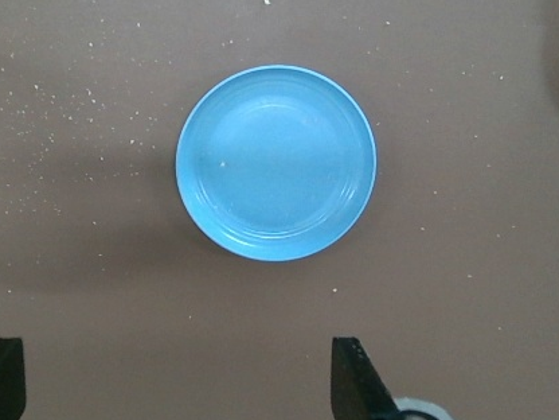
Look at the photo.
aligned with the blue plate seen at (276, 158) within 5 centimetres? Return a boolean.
False
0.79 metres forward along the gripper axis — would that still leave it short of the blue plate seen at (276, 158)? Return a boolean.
False
